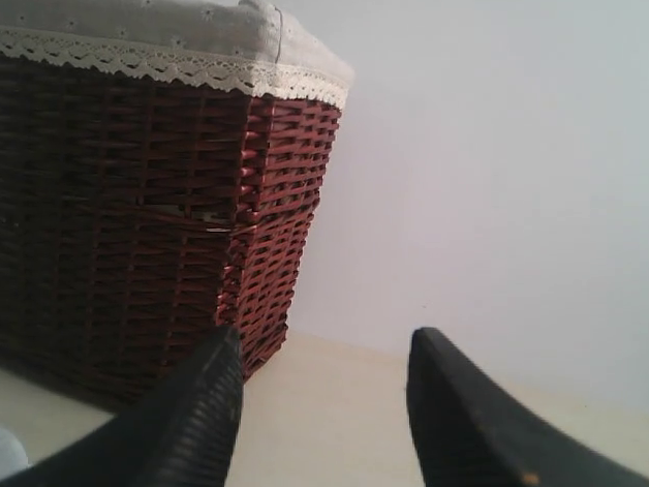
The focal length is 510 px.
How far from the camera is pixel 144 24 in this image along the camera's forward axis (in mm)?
370

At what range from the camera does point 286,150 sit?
428mm

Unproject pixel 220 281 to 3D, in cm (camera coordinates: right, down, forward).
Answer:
(-8.6, 3.2, 42.4)

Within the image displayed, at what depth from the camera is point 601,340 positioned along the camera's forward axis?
65.8 centimetres

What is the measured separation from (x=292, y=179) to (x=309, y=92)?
80 mm

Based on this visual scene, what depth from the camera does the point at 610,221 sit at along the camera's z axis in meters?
0.614

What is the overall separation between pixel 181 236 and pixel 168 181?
0.046m

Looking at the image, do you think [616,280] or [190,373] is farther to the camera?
[616,280]

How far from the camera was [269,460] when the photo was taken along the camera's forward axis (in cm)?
46.0

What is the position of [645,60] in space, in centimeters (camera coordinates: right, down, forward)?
(35.5, -20.3, 56.1)

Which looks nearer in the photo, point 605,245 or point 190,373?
point 190,373

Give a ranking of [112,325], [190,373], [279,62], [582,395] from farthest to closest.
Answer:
[582,395] > [112,325] > [279,62] > [190,373]

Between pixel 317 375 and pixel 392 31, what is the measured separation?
41.5cm

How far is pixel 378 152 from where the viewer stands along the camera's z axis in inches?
24.74

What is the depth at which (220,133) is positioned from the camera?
382mm

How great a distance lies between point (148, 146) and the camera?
0.396m

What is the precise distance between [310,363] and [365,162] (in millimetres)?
258

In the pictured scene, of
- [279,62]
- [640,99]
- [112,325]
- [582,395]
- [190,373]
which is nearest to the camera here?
[190,373]

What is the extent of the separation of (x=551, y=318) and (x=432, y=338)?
2.010 ft

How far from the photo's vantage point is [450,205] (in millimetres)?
634

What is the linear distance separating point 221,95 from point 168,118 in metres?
0.047

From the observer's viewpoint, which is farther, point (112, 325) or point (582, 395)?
point (582, 395)

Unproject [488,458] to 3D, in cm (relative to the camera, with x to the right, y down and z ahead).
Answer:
(2.3, 2.9, 7.2)
